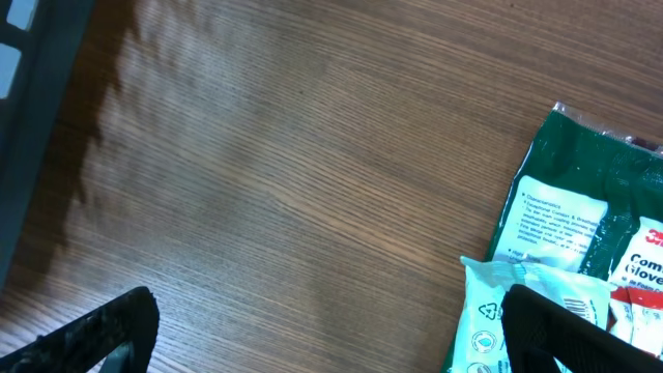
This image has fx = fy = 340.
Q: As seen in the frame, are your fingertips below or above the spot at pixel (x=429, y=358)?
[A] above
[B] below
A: A
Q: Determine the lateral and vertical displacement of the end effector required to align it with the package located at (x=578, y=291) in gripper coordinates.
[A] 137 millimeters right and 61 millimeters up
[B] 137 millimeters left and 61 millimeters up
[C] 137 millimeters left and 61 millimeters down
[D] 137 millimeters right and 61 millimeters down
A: D
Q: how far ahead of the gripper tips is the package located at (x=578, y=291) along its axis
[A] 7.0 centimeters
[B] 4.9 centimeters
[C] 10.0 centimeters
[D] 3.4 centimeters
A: A
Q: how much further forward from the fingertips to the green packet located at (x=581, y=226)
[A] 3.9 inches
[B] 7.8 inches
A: A
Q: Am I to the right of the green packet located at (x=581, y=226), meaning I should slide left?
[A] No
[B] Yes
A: A
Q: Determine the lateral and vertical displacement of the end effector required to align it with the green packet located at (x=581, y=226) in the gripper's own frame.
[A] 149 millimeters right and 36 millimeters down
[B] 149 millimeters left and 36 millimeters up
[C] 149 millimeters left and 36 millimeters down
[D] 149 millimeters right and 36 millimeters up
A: A
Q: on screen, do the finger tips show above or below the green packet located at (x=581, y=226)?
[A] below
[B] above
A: A
